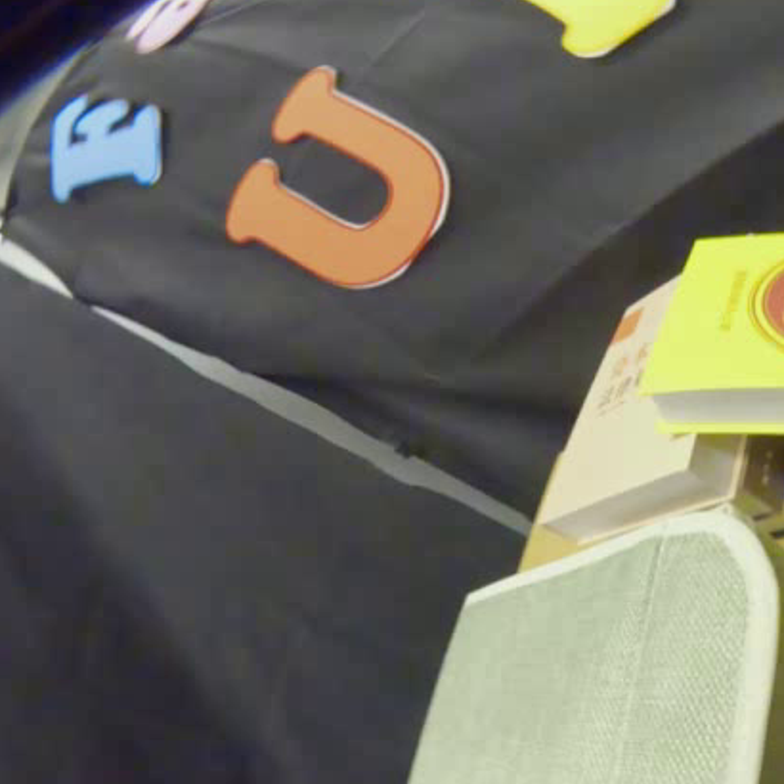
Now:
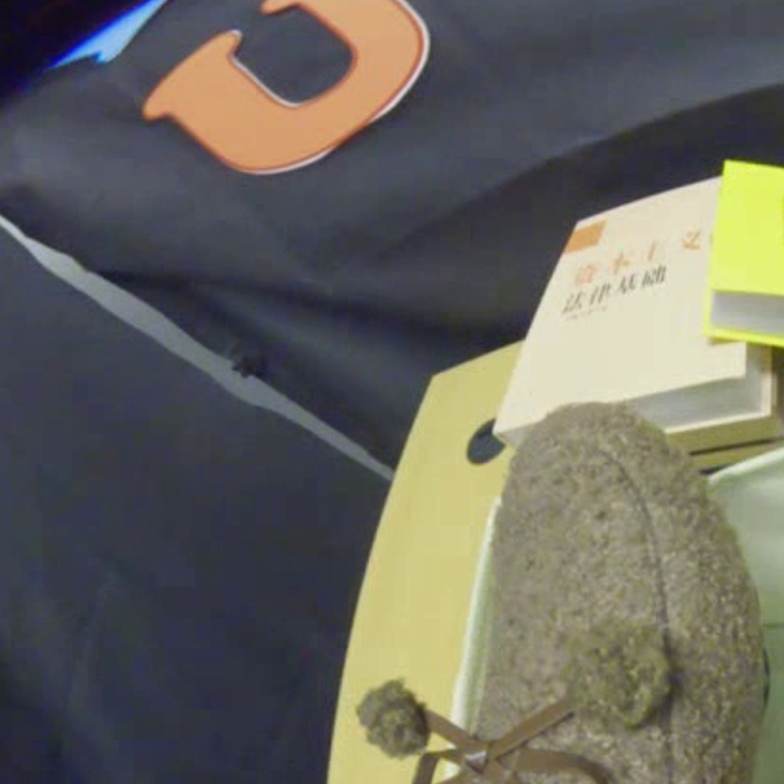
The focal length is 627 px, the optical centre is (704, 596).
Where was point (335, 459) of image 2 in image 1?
[491, 526]
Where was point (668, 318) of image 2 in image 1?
[655, 412]
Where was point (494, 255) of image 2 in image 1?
[582, 342]
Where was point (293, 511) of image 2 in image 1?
[460, 573]
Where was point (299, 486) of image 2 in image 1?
[460, 549]
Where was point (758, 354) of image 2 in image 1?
[715, 441]
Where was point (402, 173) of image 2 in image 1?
[476, 281]
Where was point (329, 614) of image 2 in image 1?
hidden
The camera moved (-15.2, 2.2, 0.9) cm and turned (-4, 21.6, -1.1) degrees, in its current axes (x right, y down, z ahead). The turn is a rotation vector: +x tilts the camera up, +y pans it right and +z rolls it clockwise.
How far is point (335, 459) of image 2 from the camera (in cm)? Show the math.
In image 1: (491, 526)
Lens distortion: too large to triangulate
Depth by eye ≈ 79.4 cm
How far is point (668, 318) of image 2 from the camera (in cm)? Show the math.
In image 1: (655, 412)
Lens distortion: too large to triangulate
Depth by eye ≈ 34.4 cm
